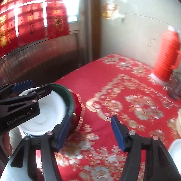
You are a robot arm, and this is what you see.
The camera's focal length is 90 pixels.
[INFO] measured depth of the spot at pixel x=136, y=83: 14.6 inches
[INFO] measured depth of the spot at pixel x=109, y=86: 14.1 inches
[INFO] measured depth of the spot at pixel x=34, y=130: 6.9 inches
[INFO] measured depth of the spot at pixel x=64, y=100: 9.0 inches
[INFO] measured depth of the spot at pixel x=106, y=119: 9.7 inches
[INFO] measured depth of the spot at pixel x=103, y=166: 5.7 inches
